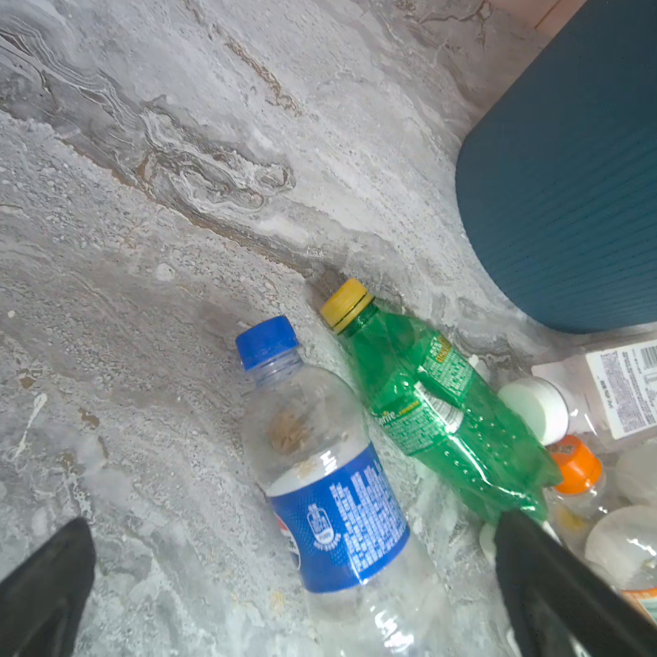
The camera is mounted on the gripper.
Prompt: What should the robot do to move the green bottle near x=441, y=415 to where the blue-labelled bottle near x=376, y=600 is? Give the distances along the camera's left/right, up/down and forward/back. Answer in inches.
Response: 1.6 to the left, then 2.7 down, then 1.4 back

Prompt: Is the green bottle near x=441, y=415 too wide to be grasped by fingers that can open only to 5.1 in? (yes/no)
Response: no

